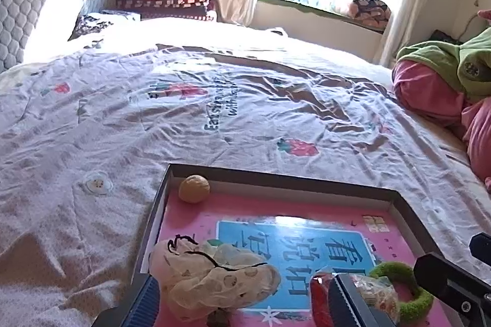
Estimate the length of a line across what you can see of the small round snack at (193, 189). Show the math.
True size ≈ 3.4 cm
Endpoints: (178, 189), (210, 189)
Size in the image = 210 - 178 = 32 px
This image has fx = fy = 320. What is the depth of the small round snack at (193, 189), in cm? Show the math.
Distance from the camera = focal length * true size / size in the image = 320 * 3.4 / 32 = 34.0 cm
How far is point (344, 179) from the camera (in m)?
0.464
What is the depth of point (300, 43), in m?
1.508
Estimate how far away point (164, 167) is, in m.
0.395
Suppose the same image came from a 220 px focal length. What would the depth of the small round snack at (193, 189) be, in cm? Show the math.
Distance from the camera = focal length * true size / size in the image = 220 * 3.4 / 32 = 23.4 cm
